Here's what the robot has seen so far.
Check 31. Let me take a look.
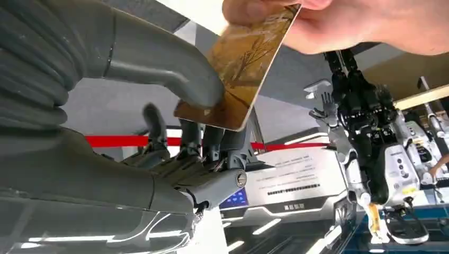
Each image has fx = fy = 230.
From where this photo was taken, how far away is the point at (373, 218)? 5.3 feet
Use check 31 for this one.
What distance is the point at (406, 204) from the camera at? 5.1 feet
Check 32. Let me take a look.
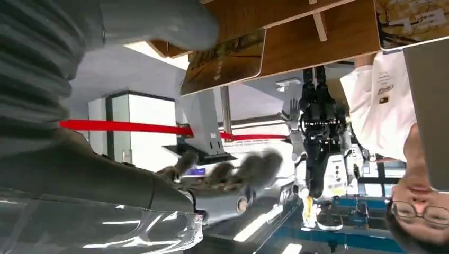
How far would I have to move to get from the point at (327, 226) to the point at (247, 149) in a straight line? 18.9 feet
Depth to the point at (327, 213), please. 6.6 feet
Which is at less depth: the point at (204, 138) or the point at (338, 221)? the point at (204, 138)
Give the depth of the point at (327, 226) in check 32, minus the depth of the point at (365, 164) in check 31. 1.3 feet
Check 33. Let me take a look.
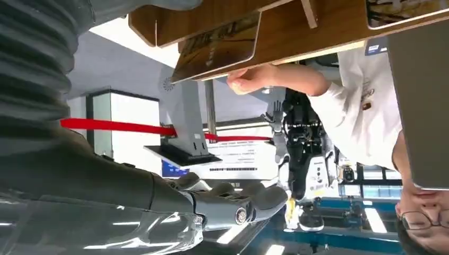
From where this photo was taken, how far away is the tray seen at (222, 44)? 0.4 feet
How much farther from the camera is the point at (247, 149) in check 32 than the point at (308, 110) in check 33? 18.5 feet
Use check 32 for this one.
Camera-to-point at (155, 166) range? 11.7 feet
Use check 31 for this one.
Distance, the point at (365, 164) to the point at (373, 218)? 1.3 feet
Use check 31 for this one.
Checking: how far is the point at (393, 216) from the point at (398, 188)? 0.9 feet
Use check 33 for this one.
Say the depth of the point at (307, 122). 6.7 feet
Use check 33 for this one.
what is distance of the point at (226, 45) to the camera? 0.4 feet
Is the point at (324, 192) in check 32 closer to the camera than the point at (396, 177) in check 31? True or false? false
